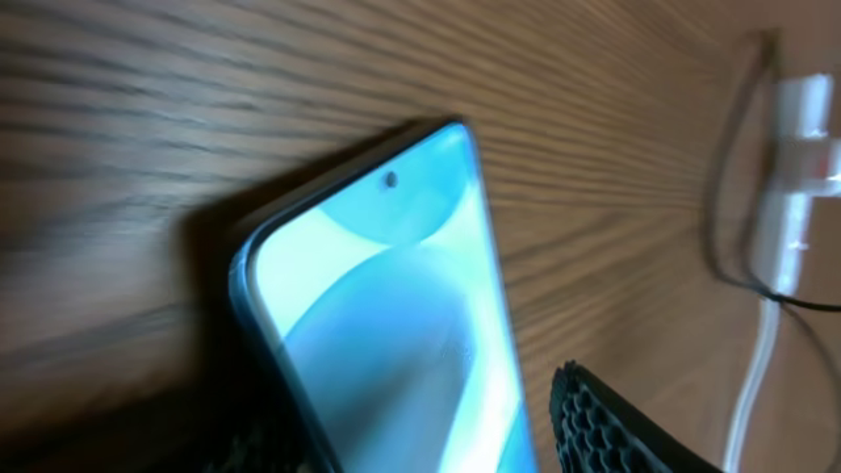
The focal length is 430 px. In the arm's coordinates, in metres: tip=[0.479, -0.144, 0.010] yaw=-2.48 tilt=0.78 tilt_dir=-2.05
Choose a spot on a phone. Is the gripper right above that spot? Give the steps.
Phone: at (369, 294)
Where the gripper would land: (398, 376)
Gap right in the picture: about -0.007 m
Gap up in the picture: about 0.021 m
Picture right, in the arm's axes = (cos(yaw), sin(yaw)) = (cos(-2.48), sin(-2.48)) = (-0.789, -0.614)
Picture up, in the arm's axes = (-sin(yaw), cos(yaw)) = (0.614, -0.789)
Move = gap right * picture right + gap up * picture up = -0.007 * (-0.789, -0.614) + 0.021 * (0.614, -0.789) = (0.018, -0.012) m
Target = tip + move = (0.479, -0.144) + (0.018, -0.012) = (0.497, -0.156) m
Length of the move = sqrt(0.018^2 + (-0.012)^2) = 0.022 m
Lined up (within 0.02 m)? 0.022 >= 0.02, so no
